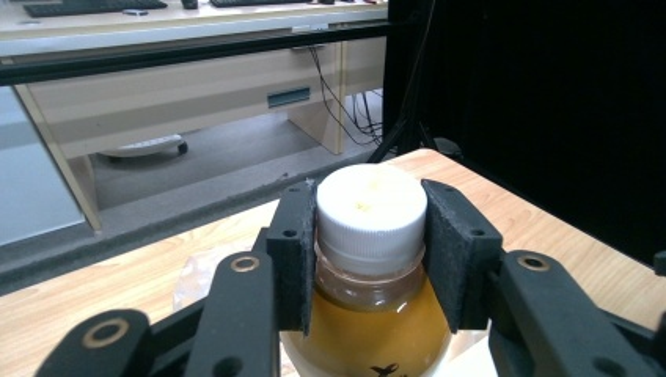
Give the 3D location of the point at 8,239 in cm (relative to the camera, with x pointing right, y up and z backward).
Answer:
(-117.4, -18.4, -122.5)

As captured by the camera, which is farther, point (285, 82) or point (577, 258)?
point (285, 82)

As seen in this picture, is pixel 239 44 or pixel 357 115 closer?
pixel 239 44

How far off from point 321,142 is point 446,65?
80.7cm

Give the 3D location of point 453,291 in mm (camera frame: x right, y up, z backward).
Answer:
(28, -24, -79)

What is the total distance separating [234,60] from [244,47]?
0.36 meters

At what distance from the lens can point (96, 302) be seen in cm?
39.5

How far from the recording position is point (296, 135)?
208.3 centimetres

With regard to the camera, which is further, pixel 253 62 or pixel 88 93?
pixel 253 62

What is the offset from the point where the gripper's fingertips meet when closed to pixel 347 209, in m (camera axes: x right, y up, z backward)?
(-0.006, 0.002, 0.025)

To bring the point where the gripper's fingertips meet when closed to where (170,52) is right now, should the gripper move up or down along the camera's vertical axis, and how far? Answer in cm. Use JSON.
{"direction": "up", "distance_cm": 37.7}

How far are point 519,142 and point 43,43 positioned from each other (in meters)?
1.63

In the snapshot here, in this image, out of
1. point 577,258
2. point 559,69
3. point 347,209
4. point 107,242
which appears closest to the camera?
point 347,209

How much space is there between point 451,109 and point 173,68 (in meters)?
1.19

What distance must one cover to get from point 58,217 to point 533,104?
1834 millimetres

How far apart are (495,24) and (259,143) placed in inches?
51.59

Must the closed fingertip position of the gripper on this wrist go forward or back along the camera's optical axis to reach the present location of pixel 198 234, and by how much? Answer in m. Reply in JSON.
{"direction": "forward", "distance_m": 0.377}

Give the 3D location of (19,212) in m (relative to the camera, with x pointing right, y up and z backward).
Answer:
(-1.112, -0.085, -1.199)

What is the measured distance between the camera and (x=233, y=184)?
165.6cm

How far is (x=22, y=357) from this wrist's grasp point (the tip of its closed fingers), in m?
0.43

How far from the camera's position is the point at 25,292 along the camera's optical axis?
0.40m

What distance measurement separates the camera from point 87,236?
4.435 feet

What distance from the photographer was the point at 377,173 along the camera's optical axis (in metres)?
0.10

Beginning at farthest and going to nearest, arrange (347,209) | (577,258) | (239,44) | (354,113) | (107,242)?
1. (354,113)
2. (107,242)
3. (239,44)
4. (577,258)
5. (347,209)

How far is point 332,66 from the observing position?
1.61 m

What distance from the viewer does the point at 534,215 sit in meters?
0.54

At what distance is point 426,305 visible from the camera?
9.3 cm
